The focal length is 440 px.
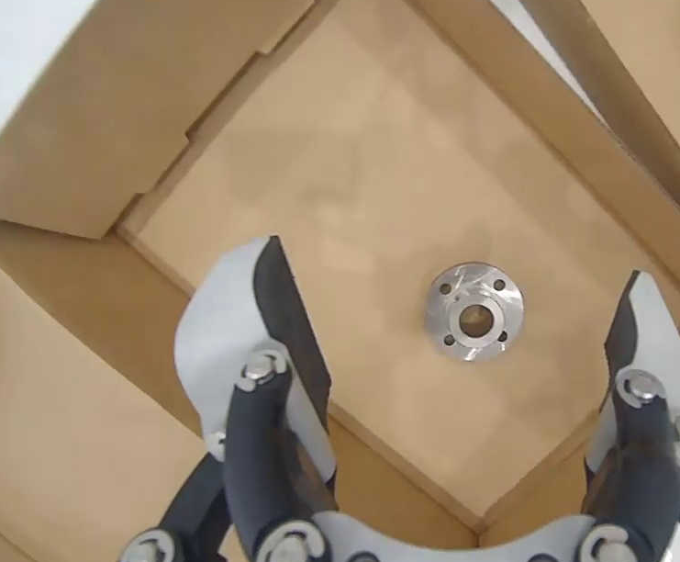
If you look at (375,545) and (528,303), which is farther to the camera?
(528,303)

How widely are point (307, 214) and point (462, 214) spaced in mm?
84

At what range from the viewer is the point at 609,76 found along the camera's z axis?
0.171m

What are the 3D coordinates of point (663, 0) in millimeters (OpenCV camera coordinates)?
(160, -142, 185)

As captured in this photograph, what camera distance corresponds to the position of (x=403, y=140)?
8.92 inches

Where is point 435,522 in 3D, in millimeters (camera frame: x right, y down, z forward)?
(55, 142, 251)

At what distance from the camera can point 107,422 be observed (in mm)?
237

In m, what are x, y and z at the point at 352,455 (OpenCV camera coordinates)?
(0.007, 0.100, 0.256)

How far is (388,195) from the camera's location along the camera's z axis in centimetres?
23.5

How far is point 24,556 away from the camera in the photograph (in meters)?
0.321

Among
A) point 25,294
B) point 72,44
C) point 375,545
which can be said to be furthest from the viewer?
point 25,294

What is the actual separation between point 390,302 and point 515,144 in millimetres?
110

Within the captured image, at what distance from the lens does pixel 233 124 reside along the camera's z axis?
0.241 metres

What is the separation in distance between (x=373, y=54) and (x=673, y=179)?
0.161 meters

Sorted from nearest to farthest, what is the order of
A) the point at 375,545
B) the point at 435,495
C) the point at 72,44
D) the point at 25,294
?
the point at 375,545, the point at 72,44, the point at 25,294, the point at 435,495

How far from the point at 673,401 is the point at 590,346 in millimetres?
170

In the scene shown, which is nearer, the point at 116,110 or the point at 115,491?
the point at 116,110

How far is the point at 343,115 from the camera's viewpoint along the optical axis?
229mm

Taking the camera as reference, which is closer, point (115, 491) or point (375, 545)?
point (375, 545)

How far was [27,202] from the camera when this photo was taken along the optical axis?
0.215 metres

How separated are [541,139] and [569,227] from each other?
0.164 feet

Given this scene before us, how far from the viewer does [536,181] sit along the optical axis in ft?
0.718

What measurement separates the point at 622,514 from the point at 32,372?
0.865ft
